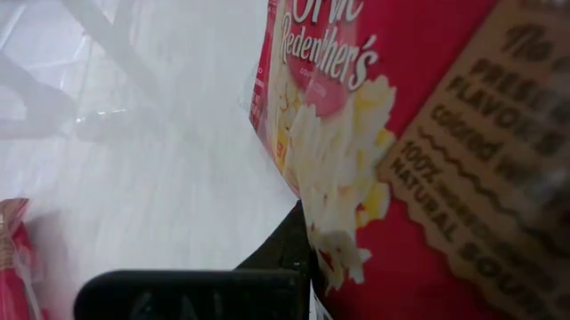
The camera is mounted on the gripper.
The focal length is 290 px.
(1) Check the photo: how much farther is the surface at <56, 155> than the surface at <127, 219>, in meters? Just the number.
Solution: 0.026
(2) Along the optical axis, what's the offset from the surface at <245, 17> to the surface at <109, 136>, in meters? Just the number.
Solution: -0.030
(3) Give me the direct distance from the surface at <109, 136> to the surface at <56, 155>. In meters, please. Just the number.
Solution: 0.037
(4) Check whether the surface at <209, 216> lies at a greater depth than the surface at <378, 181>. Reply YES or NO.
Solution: YES.
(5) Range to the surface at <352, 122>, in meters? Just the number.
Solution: 0.064
